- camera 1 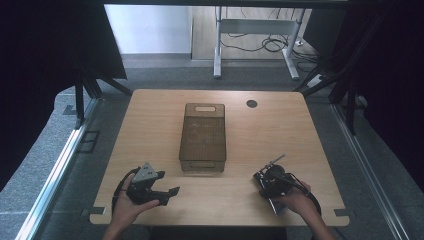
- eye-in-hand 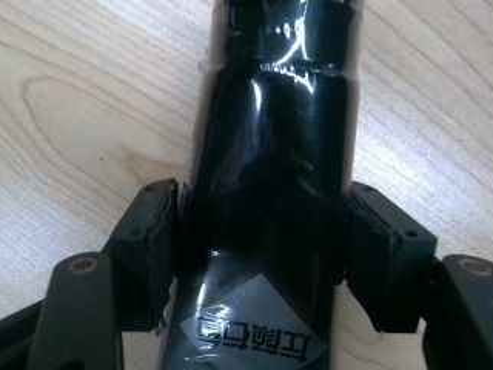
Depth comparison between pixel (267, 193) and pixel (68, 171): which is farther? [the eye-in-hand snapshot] Pixel (68, 171) sits farther back.
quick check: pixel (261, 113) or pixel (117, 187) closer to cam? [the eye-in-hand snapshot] It looks like pixel (261, 113) is nearer.
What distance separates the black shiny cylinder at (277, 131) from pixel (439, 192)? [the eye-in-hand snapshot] My estimate is 6.9 cm.
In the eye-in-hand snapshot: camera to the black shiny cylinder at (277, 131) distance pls It's roughly 7.4 cm from the lens.
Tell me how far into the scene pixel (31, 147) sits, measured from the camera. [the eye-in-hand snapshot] Estimated at 10.6 cm.
